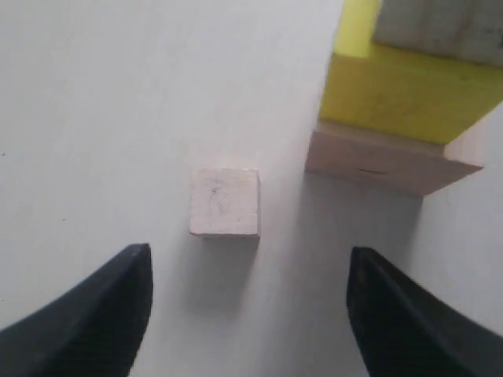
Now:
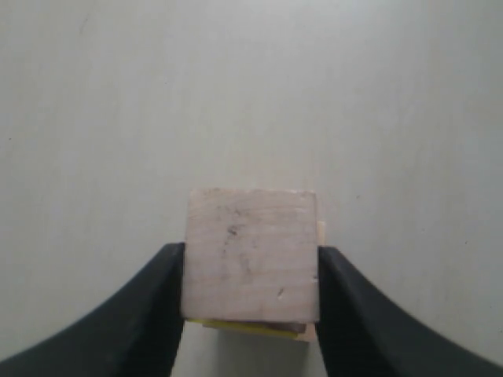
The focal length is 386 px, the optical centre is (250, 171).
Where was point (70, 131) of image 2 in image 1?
out of view
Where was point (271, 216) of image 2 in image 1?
moved
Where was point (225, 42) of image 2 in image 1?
out of view
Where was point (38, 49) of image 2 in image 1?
out of view
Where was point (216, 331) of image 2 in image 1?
on the gripper
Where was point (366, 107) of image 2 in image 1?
out of view
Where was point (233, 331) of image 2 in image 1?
on the gripper
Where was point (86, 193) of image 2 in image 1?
[141, 12]
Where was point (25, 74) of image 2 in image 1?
out of view
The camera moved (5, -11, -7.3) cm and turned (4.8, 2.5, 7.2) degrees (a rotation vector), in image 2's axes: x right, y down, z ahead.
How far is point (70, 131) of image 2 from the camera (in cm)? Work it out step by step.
Match in image 1: out of view, so can't triangulate
Estimated depth ≈ 41.2 cm
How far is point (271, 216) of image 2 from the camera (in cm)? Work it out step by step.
Match in image 1: it moved, so can't triangulate
Estimated depth ≈ 11.6 cm
